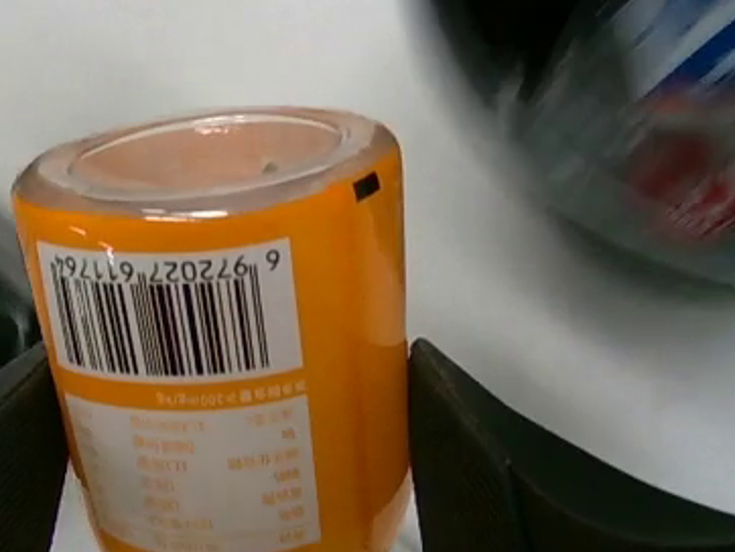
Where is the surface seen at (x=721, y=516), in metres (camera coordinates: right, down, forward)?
(0.032, 0.022, 0.076)

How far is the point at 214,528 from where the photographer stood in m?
0.116

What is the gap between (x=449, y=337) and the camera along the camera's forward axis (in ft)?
1.580

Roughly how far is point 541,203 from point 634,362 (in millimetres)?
103

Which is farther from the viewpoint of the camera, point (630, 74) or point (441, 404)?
point (630, 74)

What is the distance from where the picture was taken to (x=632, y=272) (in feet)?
1.515

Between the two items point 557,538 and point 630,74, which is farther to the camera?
point 630,74

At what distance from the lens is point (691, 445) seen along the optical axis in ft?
1.460

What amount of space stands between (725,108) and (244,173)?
0.904 ft

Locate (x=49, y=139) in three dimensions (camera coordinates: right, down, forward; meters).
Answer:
(-0.237, -0.102, 0.569)

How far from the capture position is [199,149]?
0.412 feet

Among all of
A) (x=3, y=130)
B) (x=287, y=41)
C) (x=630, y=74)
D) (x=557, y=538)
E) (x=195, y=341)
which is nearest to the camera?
(x=557, y=538)

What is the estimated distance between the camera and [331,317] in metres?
0.109

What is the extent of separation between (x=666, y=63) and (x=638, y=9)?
0.030 m

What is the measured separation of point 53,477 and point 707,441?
1.294ft

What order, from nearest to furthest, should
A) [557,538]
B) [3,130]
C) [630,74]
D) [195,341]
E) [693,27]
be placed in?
[557,538]
[195,341]
[693,27]
[630,74]
[3,130]

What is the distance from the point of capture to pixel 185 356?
0.340 ft

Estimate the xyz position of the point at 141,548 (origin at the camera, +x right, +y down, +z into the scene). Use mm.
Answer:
(-35, 43, 121)

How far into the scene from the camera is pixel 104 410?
112mm

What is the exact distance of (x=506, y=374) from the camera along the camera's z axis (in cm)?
47.2

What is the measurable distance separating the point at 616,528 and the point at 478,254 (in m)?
0.420

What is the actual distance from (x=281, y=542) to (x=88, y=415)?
0.035m
